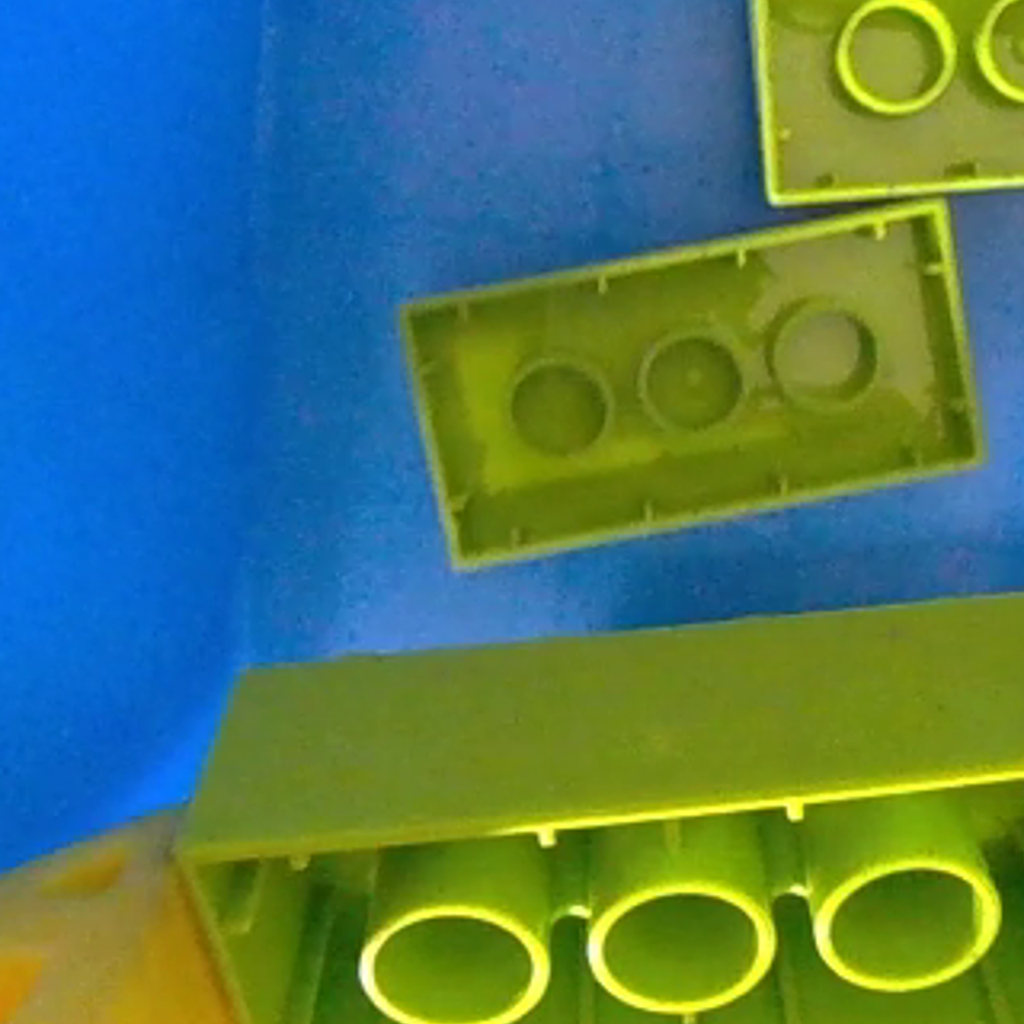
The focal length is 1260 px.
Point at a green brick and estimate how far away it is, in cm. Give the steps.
Position in the image: (785, 366)
Edges: (426, 438), (962, 330)
Size in the image = sqrt((962 - 426)**2 + (438 - 330)**2) = 547 px
True size ~ 6.3 cm
Depth = focal length * true size / size in the image = 1260 * 6.3 / 547 = 14.5 cm
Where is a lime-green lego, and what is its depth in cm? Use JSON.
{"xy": [814, 856], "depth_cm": 8.7}
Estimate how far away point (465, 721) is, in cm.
8.6
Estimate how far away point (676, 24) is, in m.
0.15
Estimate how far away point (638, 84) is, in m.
0.15
